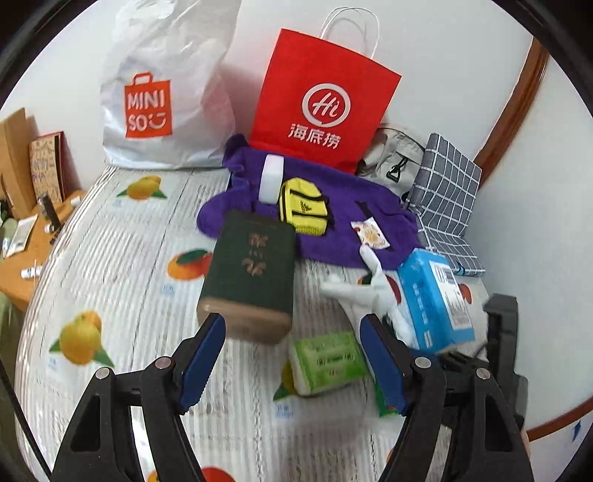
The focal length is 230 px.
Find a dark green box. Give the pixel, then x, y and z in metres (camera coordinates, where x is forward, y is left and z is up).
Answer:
(248, 274), at (0.193, 0.038, -0.014)

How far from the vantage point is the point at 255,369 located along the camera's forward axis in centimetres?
20.2

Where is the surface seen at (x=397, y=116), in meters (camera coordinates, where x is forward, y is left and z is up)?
(0.453, -0.267, 0.359)

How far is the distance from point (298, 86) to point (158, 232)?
12.32 inches

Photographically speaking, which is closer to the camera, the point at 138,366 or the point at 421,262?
the point at 138,366

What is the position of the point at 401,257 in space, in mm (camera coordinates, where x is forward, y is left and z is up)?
(334, -172, 0)

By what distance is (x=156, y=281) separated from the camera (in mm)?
220

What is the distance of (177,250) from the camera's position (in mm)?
253

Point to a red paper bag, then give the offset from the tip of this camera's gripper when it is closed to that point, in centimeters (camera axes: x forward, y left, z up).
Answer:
(322, 100), offset (18.9, -5.1, 30.4)

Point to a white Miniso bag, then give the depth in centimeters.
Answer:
(163,92), 20.3 centimeters

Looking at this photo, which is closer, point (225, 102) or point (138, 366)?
point (138, 366)

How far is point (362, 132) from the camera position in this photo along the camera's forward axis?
37.3 centimetres

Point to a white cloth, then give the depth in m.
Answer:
[122, 266], 0.213 m

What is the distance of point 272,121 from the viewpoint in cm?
35.1

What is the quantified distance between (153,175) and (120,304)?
23.0cm

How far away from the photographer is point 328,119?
0.351 metres

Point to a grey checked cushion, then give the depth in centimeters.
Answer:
(444, 192), 42.3 centimeters

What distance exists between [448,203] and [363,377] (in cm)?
46.9

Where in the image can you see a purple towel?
(334, 218)

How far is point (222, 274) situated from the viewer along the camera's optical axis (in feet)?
0.609

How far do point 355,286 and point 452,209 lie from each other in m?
0.436

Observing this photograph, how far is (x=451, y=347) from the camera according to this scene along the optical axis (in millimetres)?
236

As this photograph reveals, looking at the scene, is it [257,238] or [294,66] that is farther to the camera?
[294,66]
